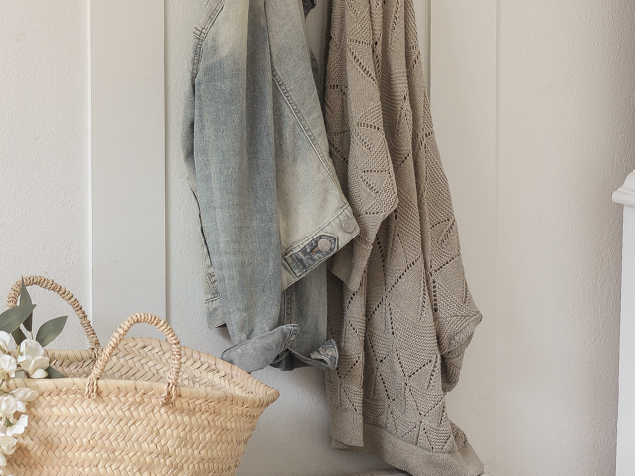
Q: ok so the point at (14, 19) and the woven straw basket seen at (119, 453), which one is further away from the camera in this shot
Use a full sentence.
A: Of the two, the point at (14, 19) and the woven straw basket seen at (119, 453), the farther is the point at (14, 19).
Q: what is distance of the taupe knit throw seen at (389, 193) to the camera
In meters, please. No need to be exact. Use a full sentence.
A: By my estimate, the taupe knit throw seen at (389, 193) is 2.2 m from the camera.
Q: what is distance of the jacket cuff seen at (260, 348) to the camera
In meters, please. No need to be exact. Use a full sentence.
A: The z-distance from the camera to the jacket cuff seen at (260, 348) is 2.2 m.
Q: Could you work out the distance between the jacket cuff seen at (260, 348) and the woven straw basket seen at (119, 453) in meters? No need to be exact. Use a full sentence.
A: The straight-line distance between the jacket cuff seen at (260, 348) and the woven straw basket seen at (119, 453) is 0.3 m.
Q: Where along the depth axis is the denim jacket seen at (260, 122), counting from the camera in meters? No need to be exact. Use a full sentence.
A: The range from the camera to the denim jacket seen at (260, 122) is 2.2 m.
